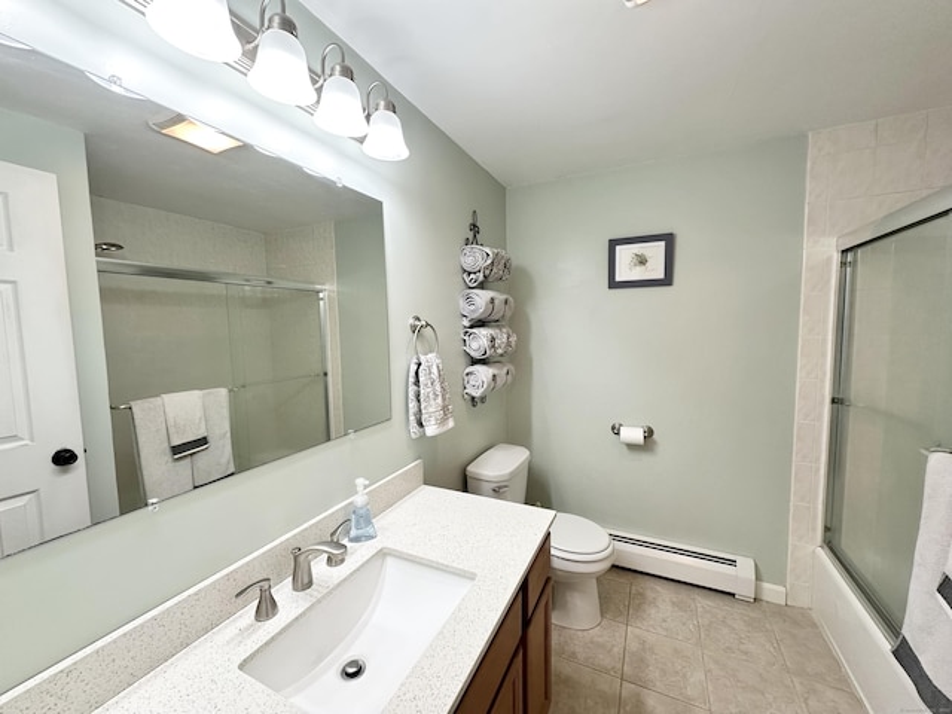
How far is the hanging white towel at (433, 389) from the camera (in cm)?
140.8
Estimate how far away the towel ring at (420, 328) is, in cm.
146.4
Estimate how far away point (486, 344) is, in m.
1.76
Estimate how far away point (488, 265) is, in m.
1.75
